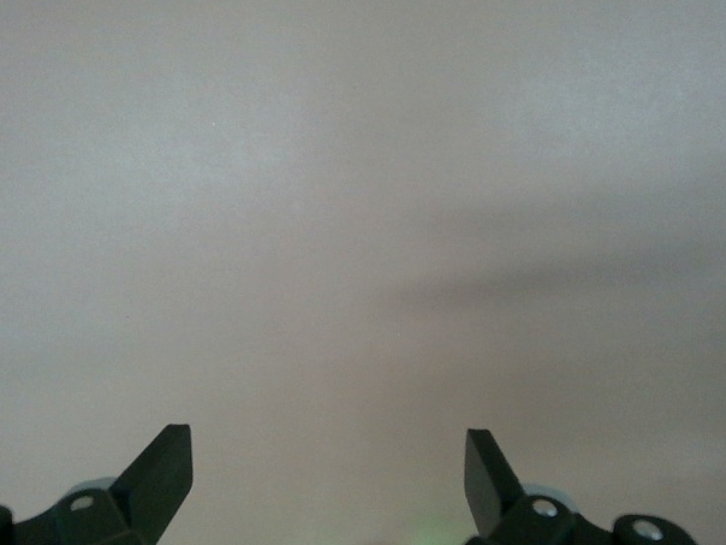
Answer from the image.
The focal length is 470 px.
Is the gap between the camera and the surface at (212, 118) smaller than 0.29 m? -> No.
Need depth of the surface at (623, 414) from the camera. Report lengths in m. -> 0.632 m.
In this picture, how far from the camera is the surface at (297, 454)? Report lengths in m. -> 0.633 m.
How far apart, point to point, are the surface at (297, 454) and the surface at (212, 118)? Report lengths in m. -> 0.447 m.
